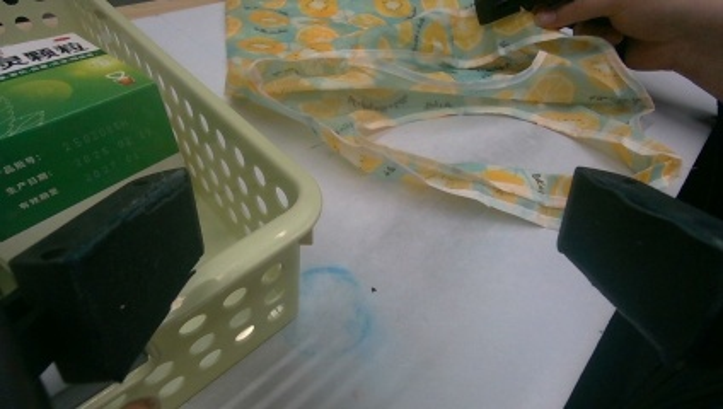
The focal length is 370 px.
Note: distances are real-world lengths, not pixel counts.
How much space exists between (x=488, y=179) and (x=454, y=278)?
71 millimetres

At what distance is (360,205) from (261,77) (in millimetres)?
147

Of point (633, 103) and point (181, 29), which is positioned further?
point (181, 29)

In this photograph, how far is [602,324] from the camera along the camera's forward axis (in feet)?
0.634

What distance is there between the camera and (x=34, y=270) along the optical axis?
0.051 m

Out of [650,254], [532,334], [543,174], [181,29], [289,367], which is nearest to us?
[650,254]

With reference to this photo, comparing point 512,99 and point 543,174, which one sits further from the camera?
point 512,99

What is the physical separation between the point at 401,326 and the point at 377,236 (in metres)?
0.056

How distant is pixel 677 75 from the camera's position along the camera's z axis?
1.345 ft

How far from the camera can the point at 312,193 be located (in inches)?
4.80

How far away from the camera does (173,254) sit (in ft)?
0.248

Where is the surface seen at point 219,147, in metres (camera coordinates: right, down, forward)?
(-0.063, -0.025, 0.164)

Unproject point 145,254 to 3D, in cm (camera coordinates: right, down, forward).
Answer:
(-3.9, 0.9, 6.7)

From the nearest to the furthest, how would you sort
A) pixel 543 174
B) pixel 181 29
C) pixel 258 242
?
pixel 258 242 < pixel 543 174 < pixel 181 29

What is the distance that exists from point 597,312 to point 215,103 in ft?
0.715

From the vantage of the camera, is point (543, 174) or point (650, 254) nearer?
point (650, 254)

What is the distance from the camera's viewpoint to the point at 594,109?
0.323m

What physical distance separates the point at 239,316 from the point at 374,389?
0.222 ft

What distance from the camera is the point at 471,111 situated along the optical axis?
31.0 centimetres

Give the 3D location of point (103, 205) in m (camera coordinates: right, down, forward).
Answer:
(-0.047, 0.000, 0.067)

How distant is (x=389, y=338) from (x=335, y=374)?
3.0 centimetres

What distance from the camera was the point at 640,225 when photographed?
6.5 centimetres

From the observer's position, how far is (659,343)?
6.3cm
